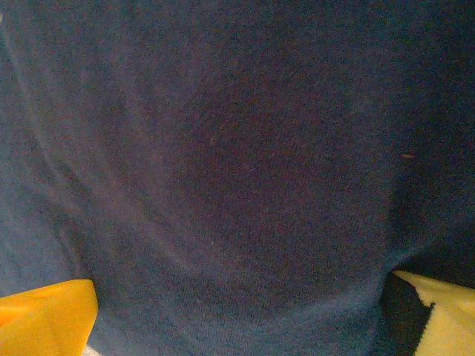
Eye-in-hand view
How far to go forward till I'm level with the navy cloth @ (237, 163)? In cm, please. 1.9
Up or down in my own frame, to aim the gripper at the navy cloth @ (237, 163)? up
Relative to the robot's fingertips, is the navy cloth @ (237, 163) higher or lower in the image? higher
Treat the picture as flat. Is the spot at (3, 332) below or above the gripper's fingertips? below
